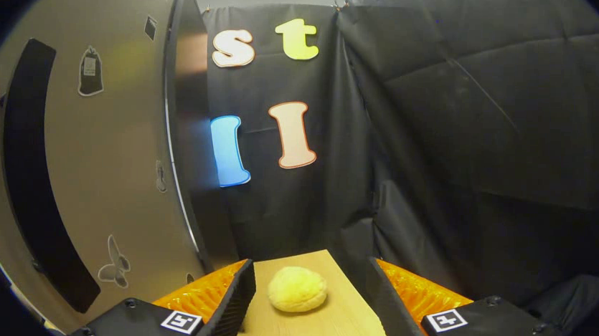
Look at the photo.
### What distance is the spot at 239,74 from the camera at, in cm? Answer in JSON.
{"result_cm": 77}

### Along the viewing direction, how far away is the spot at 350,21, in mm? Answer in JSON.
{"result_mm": 765}

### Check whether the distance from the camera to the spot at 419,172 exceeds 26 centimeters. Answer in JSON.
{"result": true}

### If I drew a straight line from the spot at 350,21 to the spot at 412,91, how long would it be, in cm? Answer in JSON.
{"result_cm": 52}

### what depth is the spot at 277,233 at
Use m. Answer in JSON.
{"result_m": 0.83}

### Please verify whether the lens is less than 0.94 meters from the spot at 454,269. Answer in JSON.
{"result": true}

